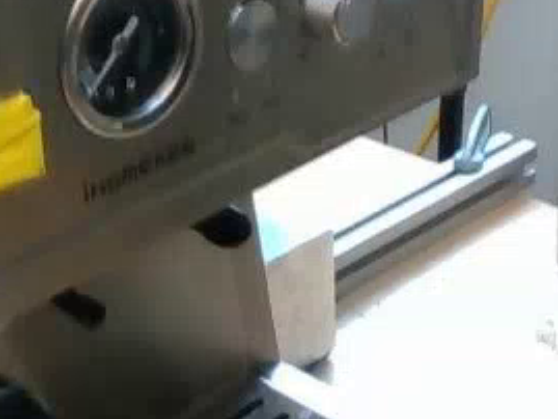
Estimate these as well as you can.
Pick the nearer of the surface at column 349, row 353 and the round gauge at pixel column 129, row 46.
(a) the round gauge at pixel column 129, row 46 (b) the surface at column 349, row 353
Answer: a
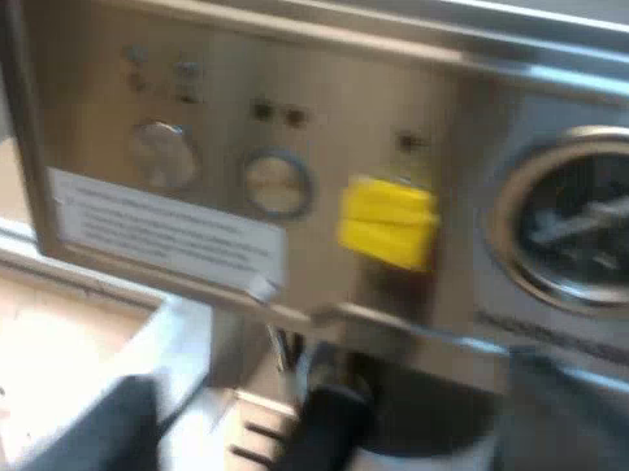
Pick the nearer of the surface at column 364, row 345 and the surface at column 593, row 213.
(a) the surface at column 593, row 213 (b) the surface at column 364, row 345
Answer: a
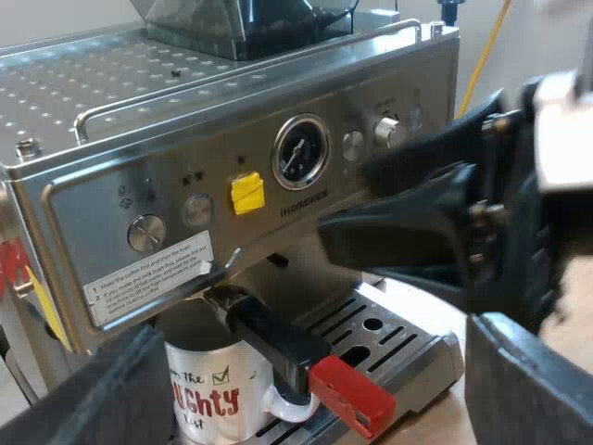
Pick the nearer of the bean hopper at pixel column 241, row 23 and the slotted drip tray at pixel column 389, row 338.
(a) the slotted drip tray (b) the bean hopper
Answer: b
